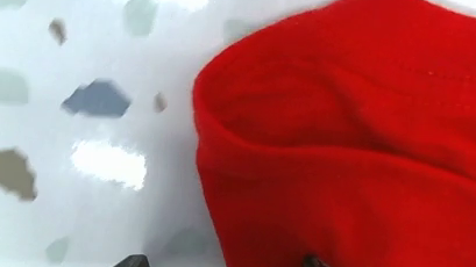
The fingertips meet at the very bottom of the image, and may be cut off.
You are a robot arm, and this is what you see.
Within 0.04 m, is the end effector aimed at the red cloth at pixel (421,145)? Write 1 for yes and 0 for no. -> 0
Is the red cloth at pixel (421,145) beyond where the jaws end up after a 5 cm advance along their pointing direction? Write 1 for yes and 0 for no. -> 0
